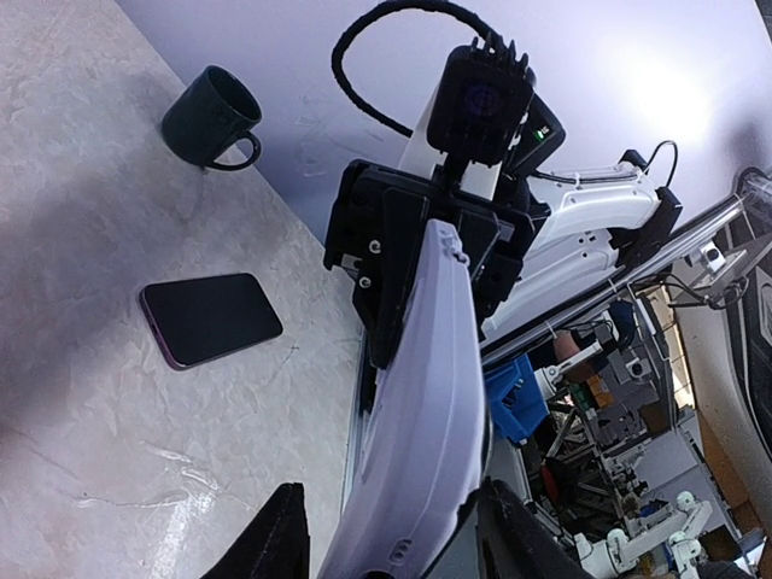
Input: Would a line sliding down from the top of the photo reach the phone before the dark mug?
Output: No.
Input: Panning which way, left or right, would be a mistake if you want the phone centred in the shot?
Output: Right.
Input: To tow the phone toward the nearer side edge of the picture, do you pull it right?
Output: No.
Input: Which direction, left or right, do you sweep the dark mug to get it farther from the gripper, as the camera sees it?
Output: Left.
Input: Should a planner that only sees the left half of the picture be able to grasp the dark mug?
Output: Yes.
